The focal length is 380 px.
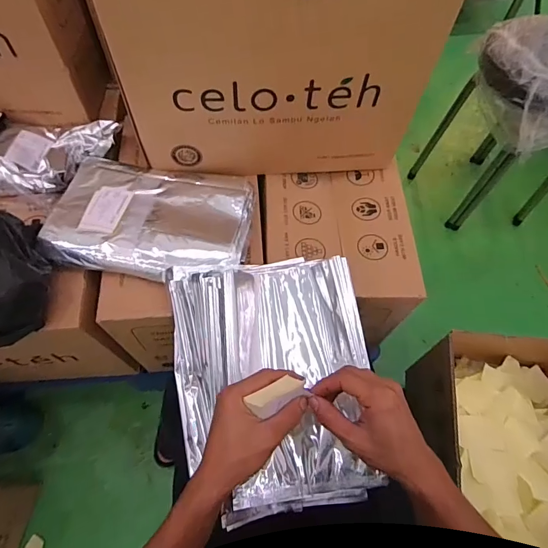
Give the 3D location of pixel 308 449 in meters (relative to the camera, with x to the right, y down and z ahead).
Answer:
(0.046, 0.232, 0.507)

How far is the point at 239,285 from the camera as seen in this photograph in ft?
1.845

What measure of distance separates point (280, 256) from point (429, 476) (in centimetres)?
39.2

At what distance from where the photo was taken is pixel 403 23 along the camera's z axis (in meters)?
0.511

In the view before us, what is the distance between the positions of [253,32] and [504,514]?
2.734ft

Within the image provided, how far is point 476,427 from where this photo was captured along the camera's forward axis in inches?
26.94

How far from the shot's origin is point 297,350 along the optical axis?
0.528 meters

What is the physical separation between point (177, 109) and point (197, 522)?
54.1cm

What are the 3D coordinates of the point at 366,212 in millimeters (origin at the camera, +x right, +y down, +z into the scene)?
(172, -114, 713)

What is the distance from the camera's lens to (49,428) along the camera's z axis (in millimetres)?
1037

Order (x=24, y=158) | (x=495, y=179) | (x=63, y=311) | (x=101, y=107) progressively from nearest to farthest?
(x=63, y=311), (x=24, y=158), (x=101, y=107), (x=495, y=179)

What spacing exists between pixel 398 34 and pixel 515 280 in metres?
1.045

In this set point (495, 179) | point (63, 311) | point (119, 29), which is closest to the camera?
point (119, 29)

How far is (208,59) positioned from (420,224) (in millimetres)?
1031

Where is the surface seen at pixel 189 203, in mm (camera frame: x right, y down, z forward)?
(-144, -121, 659)

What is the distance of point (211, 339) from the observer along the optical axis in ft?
1.772

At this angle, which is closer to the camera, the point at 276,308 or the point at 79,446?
the point at 276,308

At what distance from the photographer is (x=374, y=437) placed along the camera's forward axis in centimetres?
36.9

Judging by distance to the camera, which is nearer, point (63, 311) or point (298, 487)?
point (298, 487)

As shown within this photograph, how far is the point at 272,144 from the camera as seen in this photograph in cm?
66.7

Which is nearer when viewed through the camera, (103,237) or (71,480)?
(103,237)

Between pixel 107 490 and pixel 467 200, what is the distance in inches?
49.82

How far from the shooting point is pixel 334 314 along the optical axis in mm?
537
